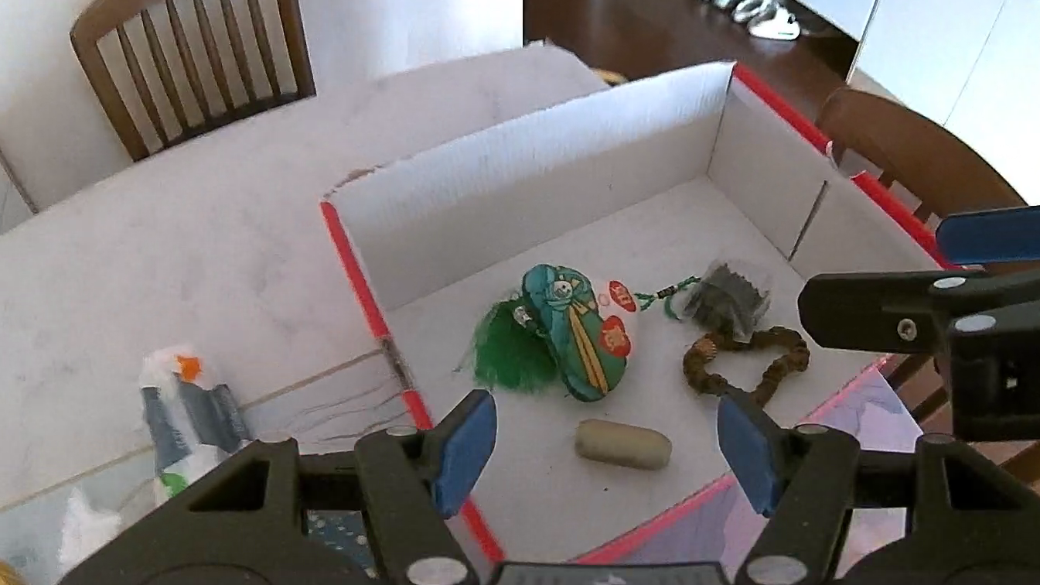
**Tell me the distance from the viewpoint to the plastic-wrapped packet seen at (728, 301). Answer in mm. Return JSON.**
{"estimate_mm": 351}

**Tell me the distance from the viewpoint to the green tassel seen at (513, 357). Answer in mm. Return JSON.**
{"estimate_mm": 339}

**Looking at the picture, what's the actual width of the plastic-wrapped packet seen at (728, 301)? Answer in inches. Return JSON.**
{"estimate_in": 1.8}

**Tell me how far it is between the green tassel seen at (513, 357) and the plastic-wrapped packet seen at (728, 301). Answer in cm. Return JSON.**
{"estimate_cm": 13.4}

